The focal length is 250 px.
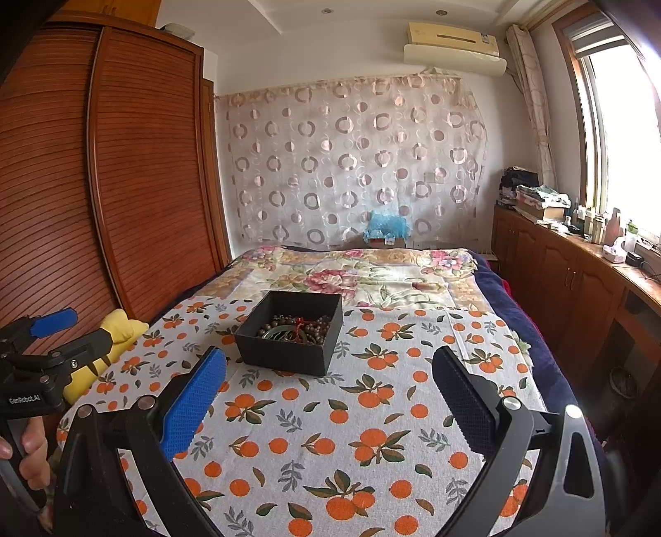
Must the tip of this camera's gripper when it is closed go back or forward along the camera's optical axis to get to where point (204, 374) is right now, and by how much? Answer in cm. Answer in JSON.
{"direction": "back", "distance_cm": 4.1}

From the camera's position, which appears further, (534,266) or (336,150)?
(336,150)

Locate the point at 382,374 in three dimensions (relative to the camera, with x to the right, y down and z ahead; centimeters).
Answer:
(7.2, 12.8, 32.0)

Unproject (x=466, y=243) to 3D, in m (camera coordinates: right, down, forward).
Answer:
(1.214, -0.308, 2.010)

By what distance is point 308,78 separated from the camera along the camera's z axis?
1693mm

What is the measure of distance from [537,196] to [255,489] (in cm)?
186.1

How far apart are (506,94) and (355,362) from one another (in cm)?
253.1

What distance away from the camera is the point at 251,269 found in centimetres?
136.1

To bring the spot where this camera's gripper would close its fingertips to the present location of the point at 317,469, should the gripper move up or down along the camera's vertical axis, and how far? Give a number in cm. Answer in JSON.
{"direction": "down", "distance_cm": 15.5}

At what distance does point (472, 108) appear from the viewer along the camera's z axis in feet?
4.977

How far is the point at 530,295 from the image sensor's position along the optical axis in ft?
4.353

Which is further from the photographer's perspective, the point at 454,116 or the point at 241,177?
the point at 241,177

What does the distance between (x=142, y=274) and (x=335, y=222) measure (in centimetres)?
164.7

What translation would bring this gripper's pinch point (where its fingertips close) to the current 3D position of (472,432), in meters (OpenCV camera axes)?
(0.048, 0.016, -0.064)

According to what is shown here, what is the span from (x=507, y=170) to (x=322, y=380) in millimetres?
2233

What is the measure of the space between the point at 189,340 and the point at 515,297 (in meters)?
2.006

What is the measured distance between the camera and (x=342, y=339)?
1.290ft

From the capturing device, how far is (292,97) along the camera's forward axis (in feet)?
5.807

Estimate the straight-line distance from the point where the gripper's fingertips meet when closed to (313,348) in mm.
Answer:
181

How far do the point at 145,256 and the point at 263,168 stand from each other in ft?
4.972

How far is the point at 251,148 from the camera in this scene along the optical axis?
2.021m

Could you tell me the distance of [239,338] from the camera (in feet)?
1.069

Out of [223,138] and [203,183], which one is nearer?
[203,183]

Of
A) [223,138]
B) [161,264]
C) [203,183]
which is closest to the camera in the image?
[161,264]

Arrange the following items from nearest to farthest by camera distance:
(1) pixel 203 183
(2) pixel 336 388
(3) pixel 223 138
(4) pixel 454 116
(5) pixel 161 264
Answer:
1. (2) pixel 336 388
2. (5) pixel 161 264
3. (1) pixel 203 183
4. (4) pixel 454 116
5. (3) pixel 223 138

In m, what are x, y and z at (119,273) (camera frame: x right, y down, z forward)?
(-0.817, -0.020, 0.740)

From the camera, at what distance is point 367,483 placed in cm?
18.4
